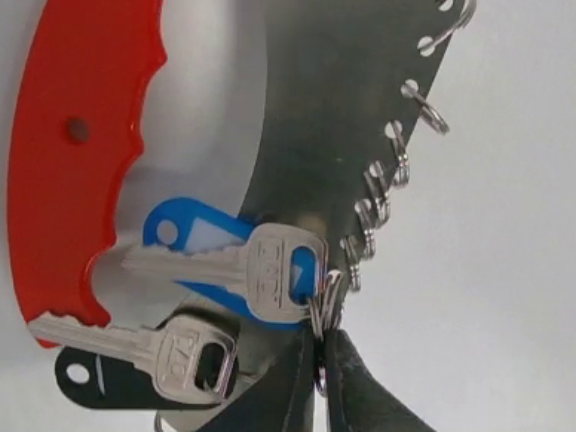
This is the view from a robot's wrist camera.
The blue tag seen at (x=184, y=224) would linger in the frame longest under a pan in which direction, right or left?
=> Left
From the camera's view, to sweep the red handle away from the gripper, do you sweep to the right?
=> No
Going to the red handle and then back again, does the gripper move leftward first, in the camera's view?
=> Yes
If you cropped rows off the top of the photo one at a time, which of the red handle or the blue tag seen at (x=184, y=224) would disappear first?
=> The red handle
